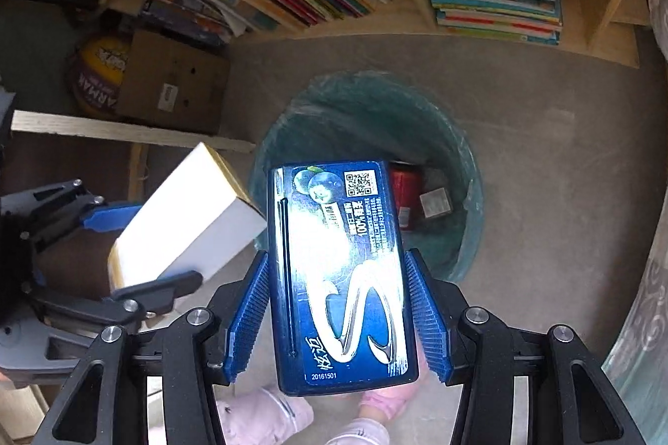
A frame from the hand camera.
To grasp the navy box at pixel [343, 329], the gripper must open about 48 millimetres.
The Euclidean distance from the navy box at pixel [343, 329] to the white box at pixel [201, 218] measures 96 millimetres.
